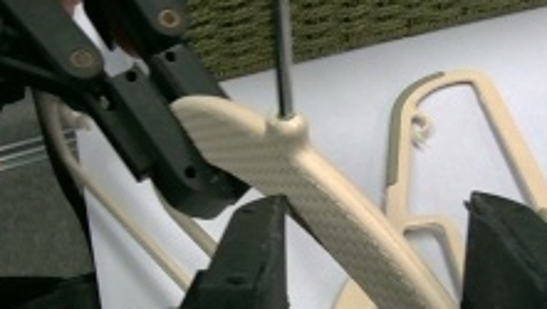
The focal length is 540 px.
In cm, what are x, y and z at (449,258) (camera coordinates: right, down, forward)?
(8.5, 5.0, 25.1)

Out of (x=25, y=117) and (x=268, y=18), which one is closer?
(x=268, y=18)

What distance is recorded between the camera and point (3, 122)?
1478 millimetres

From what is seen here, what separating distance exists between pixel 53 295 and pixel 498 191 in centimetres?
32.0

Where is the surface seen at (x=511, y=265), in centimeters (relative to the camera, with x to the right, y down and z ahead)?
(3.6, 1.7, 7.6)

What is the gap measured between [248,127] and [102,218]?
7.84 inches

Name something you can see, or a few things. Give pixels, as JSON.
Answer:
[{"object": "metal hook", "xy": [278, 21]}]

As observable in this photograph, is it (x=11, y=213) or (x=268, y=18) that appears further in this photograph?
(x=11, y=213)

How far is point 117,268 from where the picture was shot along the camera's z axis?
26.6 centimetres

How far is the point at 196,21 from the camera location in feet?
1.143

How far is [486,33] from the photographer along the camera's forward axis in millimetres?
402

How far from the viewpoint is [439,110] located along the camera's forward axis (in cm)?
33.7

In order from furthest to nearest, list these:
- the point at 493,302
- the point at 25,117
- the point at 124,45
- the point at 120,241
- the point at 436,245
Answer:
1. the point at 25,117
2. the point at 120,241
3. the point at 436,245
4. the point at 124,45
5. the point at 493,302

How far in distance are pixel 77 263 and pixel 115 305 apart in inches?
36.47

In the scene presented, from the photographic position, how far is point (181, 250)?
0.886 feet

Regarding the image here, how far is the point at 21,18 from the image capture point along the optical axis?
0.443 ft

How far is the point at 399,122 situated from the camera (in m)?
0.323

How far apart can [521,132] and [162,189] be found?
251 millimetres
